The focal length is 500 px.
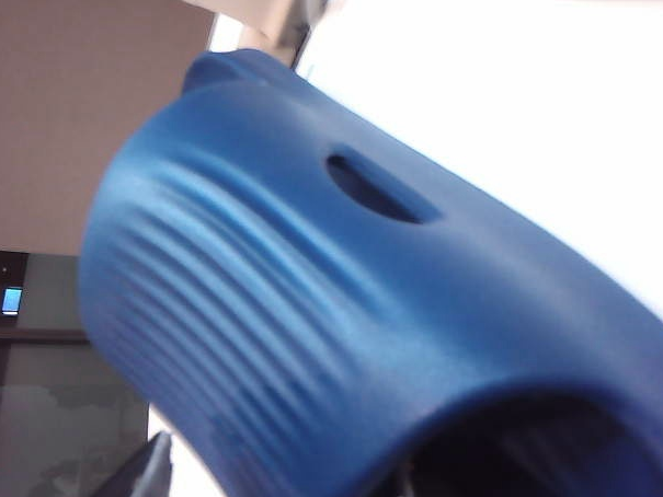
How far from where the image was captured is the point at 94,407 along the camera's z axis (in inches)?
98.65

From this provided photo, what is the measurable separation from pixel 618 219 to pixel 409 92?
90mm

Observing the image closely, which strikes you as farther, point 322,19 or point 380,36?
point 322,19

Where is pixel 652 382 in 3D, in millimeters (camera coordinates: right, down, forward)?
(54, 23, 84)

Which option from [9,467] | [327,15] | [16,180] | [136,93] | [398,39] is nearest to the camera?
[398,39]

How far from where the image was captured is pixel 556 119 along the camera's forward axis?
0.111 meters

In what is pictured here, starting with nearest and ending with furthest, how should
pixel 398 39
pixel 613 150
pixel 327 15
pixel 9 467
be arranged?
pixel 613 150 < pixel 398 39 < pixel 327 15 < pixel 9 467

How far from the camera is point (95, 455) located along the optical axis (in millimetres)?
2402

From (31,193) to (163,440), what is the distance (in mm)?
517

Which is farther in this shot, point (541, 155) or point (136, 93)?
point (136, 93)

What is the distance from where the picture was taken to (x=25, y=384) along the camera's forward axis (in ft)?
7.918

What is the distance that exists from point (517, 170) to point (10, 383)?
283.3 centimetres

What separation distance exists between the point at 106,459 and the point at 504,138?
2.752m

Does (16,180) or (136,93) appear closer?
(136,93)

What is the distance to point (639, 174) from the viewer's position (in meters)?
0.092

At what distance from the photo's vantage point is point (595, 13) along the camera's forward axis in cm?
10.4

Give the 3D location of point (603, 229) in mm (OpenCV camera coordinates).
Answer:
(53, -4, 98)

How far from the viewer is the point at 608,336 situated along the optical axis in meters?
0.087

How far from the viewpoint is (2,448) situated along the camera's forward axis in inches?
87.98

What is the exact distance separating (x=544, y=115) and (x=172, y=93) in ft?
1.279

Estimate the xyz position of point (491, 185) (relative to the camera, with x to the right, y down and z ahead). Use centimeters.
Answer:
(4.1, -1.6, 12.7)

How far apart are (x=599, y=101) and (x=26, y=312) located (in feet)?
9.756

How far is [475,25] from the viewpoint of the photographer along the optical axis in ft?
0.457
